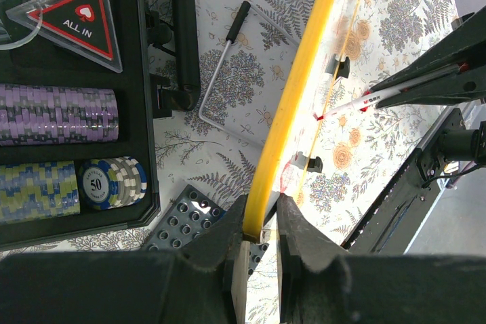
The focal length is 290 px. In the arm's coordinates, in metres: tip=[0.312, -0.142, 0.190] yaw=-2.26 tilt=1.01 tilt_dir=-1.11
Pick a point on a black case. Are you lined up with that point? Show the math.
Black case: at (42, 64)
Going straight down, the gripper lands at: (171, 185)
Offset right in the picture: about -0.104 m
Offset up in the picture: about 0.088 m
Picture right, in the arm's axes = (cos(yaw), sin(yaw)) = (cos(-2.26), sin(-2.26)) = (-0.636, -0.772)
Picture up, in the arm's axes = (-sin(yaw), cos(yaw)) = (0.772, -0.636)
Move = offset right * picture right + offset up * picture up = -0.104 * (-0.636, -0.772) + 0.088 * (0.772, -0.636) = (0.134, 0.024) m
Target = tip + move = (0.312, -0.142) + (0.134, 0.024) = (0.446, -0.118) m
Length of the move = sqrt(0.134^2 + 0.024^2) = 0.136 m
Lined up (within 0.02 m)? 0.136 >= 0.02, so no
